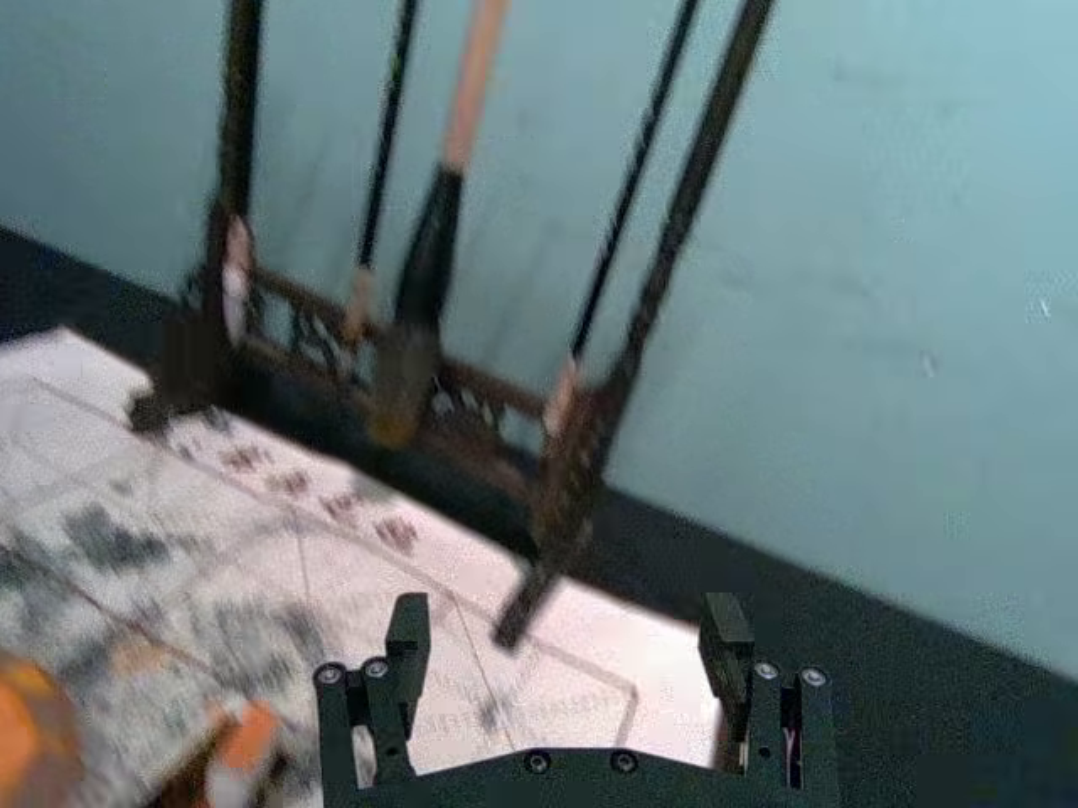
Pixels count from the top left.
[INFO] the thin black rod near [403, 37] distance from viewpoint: 11.3 in
